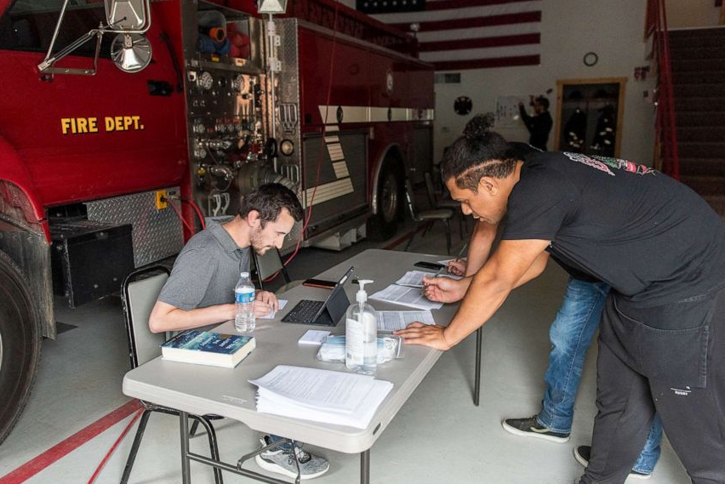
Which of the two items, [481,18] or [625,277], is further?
[481,18]

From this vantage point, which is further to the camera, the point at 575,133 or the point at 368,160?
the point at 575,133

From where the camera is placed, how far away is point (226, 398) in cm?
143

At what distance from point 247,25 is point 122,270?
2.06 metres

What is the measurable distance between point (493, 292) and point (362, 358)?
0.47m

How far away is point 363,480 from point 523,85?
33.3 ft

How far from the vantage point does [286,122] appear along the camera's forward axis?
4208mm

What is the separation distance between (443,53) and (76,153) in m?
9.30

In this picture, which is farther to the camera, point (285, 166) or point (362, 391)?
point (285, 166)

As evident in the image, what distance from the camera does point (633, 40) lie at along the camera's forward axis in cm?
984

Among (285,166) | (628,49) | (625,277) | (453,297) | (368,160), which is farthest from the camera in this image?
(628,49)

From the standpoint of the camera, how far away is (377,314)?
209 centimetres

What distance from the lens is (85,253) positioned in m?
2.55

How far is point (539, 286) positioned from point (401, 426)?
264cm

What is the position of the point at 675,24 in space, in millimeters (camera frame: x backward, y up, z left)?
(-10266, 3900, -5596)

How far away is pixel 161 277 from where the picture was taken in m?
2.10

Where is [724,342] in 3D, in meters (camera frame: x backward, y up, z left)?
(-1.67, -0.29, -1.04)

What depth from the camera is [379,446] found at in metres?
2.43

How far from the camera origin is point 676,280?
5.48 ft

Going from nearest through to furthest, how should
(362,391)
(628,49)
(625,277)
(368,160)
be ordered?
(362,391) < (625,277) < (368,160) < (628,49)

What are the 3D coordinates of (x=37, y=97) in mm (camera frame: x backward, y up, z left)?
(-2443, 621, 1397)

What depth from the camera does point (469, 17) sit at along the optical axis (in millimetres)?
10463

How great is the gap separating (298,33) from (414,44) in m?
4.07
